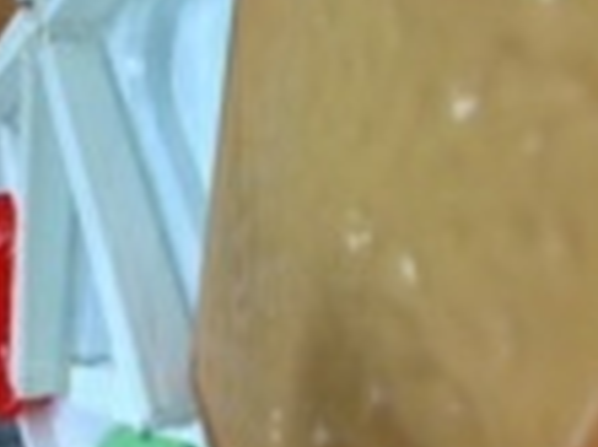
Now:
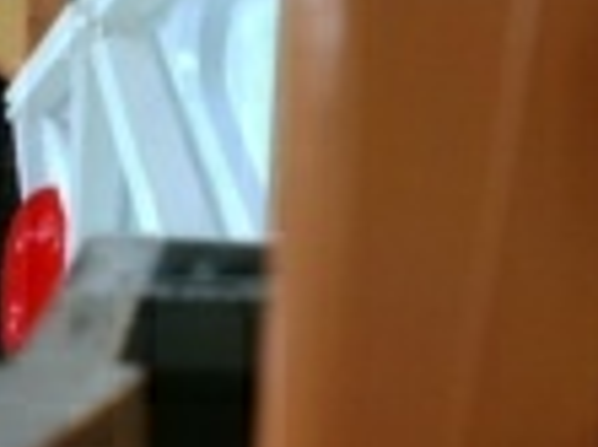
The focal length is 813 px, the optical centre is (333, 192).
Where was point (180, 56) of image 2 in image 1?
[126, 62]
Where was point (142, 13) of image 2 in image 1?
[89, 19]
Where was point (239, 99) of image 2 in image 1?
[187, 106]
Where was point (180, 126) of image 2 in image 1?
[127, 133]
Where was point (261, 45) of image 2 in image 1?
[207, 52]
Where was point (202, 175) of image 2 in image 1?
[148, 182]
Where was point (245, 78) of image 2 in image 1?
[192, 84]
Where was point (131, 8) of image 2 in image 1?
[78, 13]
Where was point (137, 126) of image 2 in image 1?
[82, 133]
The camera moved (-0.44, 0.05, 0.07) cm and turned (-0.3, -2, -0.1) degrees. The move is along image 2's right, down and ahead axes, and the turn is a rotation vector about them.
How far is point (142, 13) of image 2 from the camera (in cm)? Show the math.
In image 1: (89, 19)
Lens distortion: small
Without the rotation = (89, 19) rotated by (0.3, 2, 0.1) degrees = (120, 16)
Shift in x = 120 - 142 = -22 px
Pixels from centre = 120 - 333 = -213 px
Depth = (focal length * move right - pixels from centre * move ahead) / shift = (813 * (-0.44) - (-213) * 0.07) / (-22) = (-357.72 - (-14.91)) / (-22) = -342.81 / (-22) = 15.6 cm
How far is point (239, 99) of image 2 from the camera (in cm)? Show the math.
In image 1: (187, 106)
Lens distortion: small
Without the rotation = (187, 106) rotated by (0.3, 2, 0.1) degrees = (216, 102)
Shift in x = 216 - 239 = -23 px
Pixels from centre = 216 - 333 = -117 px
Depth = (focal length * move right - pixels from centre * move ahead) / shift = (813 * (-0.44) - (-117) * 0.07) / (-23) = (-357.72 - (-8.19)) / (-23) = -349.53 / (-23) = 15.2 cm
